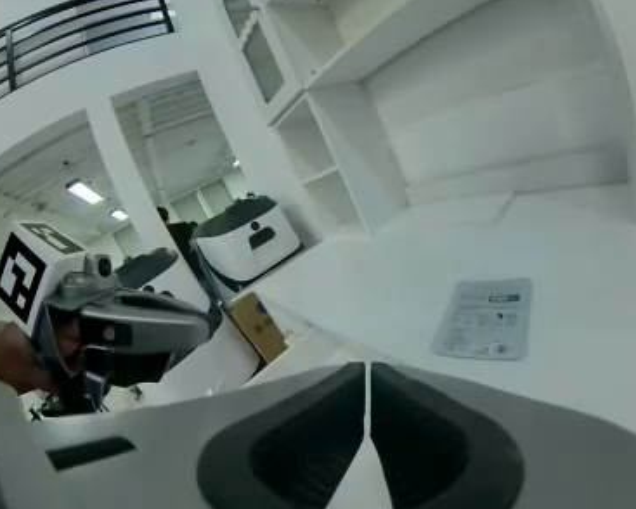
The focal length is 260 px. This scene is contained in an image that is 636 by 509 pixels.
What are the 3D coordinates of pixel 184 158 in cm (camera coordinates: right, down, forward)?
(-230.0, -157.3, 414.8)

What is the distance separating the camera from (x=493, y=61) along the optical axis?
45.3 cm

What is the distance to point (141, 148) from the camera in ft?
10.59

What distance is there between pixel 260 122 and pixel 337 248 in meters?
1.09

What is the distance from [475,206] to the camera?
0.62 metres

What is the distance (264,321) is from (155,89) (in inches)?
87.80

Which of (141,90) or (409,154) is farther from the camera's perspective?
(141,90)

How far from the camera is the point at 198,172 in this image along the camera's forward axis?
4.27 metres

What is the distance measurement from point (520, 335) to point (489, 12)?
70.9 centimetres

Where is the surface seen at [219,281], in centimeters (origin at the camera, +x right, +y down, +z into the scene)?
(-59.1, 16.3, 156.2)

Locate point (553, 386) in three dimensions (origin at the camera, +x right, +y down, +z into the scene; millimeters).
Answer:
(217, 135, 176)

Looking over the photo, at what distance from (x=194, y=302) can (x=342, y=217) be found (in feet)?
2.81

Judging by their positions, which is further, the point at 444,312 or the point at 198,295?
the point at 198,295

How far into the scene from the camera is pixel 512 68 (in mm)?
427

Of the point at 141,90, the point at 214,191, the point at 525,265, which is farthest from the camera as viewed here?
the point at 214,191

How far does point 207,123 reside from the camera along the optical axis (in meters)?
3.62

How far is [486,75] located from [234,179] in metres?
4.53

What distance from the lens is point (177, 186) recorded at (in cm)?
414.7

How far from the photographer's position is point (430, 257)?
0.52 m

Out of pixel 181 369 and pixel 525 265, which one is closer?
pixel 525 265

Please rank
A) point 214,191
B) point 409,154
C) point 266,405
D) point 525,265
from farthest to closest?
point 214,191 > point 409,154 > point 525,265 > point 266,405

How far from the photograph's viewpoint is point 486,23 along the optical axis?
1.340 feet

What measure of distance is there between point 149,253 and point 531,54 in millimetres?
1631
